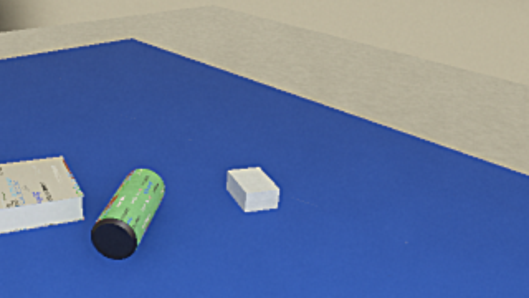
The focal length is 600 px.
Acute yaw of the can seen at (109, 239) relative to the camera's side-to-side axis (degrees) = 85
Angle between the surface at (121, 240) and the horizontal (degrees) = 89
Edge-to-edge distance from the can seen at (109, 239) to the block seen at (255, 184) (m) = 0.099
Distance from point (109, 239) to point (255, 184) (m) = 0.225
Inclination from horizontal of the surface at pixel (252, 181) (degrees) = 1
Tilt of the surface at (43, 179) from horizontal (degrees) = 0
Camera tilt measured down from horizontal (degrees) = 24
